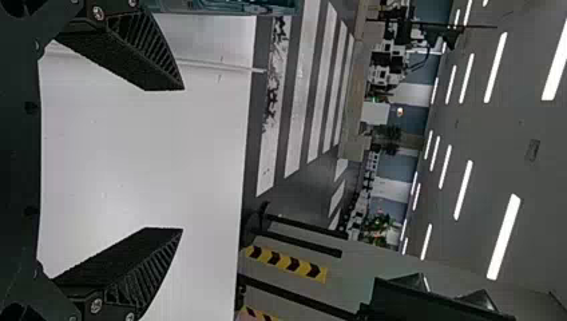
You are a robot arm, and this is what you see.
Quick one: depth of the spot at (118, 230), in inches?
17.1 in
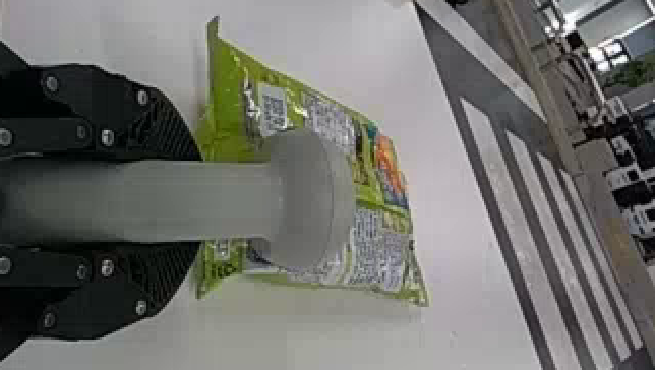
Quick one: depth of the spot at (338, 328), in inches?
12.7 in
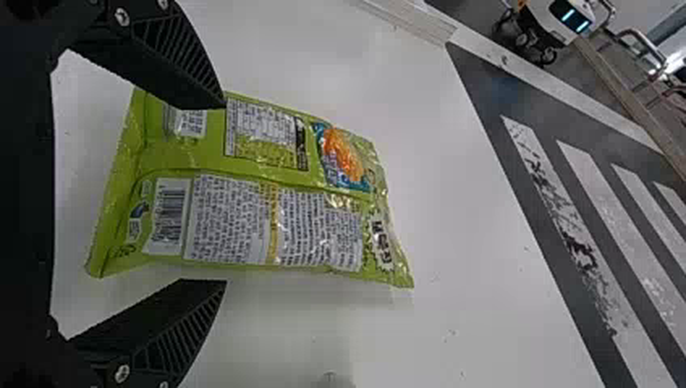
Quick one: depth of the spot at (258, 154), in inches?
10.2 in
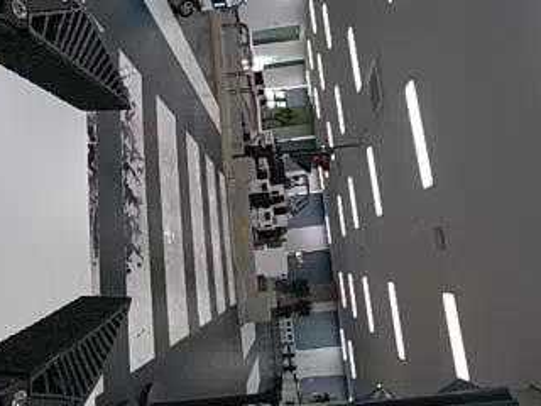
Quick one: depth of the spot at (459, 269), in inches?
144.1 in
